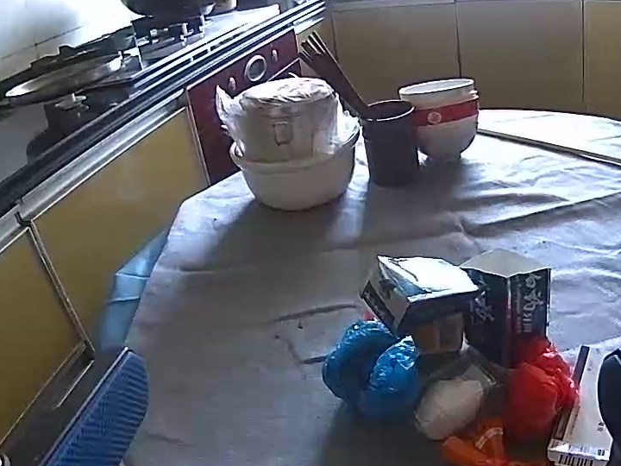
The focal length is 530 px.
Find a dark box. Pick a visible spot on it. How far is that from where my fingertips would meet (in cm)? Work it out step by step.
Where the fingertips would meet: pixel (368, 338), depth: about 13.1 cm
Dark box: pixel (511, 306), depth: about 39.6 cm
Ahead = object depth - fingertip depth = 39.6 - 13.1 = 26.5 cm
Right of the fingertips: about 11.0 cm
Down from the fingertips: about 4.8 cm
Distance = sqrt(ahead^2 + right^2 + down^2) = sqrt(26.5^2 + 11.0^2 + 4.8^2) = 29.1 cm
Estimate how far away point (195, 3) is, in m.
1.292
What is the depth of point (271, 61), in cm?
127.8
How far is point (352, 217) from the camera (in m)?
0.687
